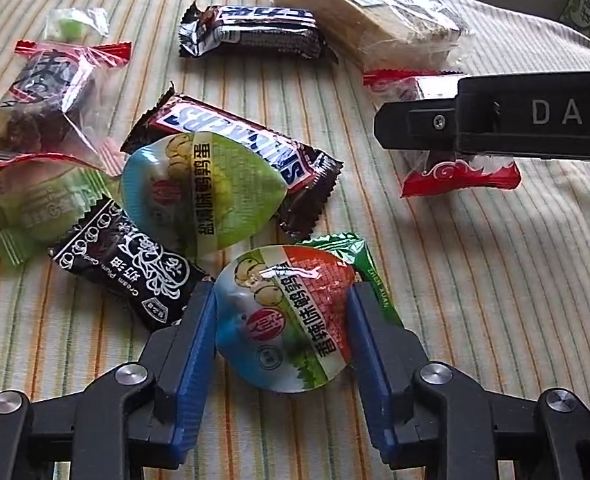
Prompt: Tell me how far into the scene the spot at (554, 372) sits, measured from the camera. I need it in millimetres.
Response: Depth: 140 millimetres.

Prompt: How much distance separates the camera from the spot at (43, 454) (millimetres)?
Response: Maybe 66 millimetres.

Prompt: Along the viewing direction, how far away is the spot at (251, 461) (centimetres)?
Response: Approximately 10.6 centimetres.

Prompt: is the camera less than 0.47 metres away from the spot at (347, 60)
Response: Yes

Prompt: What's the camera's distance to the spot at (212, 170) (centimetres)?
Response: It's 12.4 centimetres away.

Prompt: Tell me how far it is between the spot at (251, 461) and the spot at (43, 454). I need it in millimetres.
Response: Approximately 58 millimetres.

